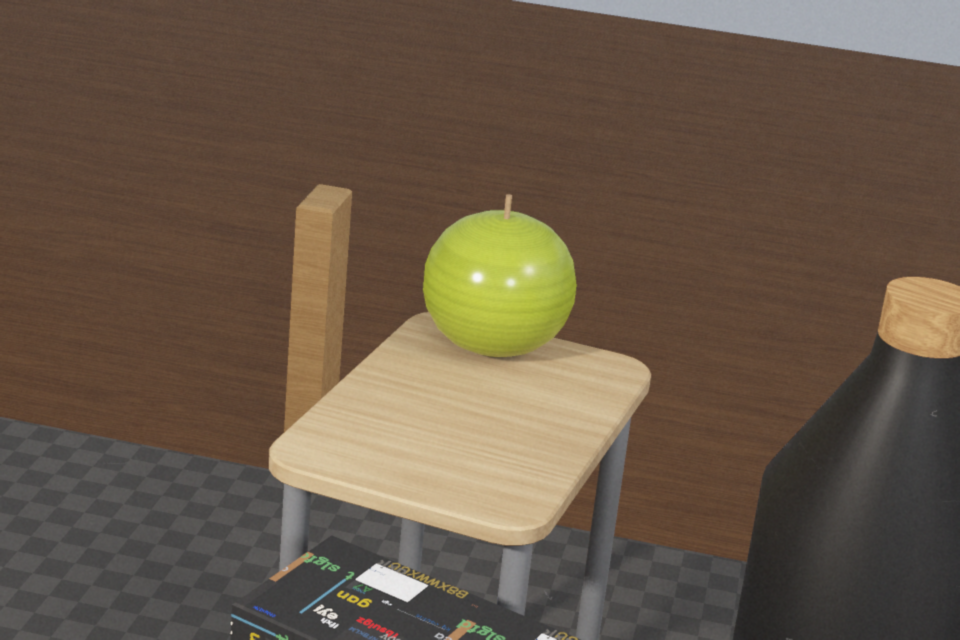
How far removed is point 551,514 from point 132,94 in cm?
332.7

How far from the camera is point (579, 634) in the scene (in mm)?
812

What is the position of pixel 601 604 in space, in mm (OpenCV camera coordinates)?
(55, 129, 805)

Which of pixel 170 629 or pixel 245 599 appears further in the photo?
pixel 170 629

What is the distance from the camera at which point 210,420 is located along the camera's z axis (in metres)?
2.532

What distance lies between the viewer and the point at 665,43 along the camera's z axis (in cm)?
462.6

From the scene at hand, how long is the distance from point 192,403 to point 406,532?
5.870ft

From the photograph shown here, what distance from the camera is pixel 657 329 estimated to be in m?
2.966

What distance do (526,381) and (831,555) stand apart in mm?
188

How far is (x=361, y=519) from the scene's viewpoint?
1.024 meters

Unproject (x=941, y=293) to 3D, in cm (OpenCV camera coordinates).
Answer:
(15.3, -0.9, 59.1)

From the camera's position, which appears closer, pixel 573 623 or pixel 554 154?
pixel 573 623

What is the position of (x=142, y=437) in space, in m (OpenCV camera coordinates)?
(-0.468, 0.163, 2.468)

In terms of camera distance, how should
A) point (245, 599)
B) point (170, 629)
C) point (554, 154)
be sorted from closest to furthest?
point (245, 599) < point (170, 629) < point (554, 154)

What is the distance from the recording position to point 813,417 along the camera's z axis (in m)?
0.618

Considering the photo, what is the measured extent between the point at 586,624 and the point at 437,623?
228 mm

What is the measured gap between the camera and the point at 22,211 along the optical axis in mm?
3174

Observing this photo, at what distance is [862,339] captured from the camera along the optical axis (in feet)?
9.870

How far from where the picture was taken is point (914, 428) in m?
0.585

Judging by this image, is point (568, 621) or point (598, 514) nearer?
point (598, 514)

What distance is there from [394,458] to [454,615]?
0.091 metres

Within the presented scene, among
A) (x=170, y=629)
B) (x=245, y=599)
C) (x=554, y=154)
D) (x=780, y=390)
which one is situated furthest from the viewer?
(x=554, y=154)
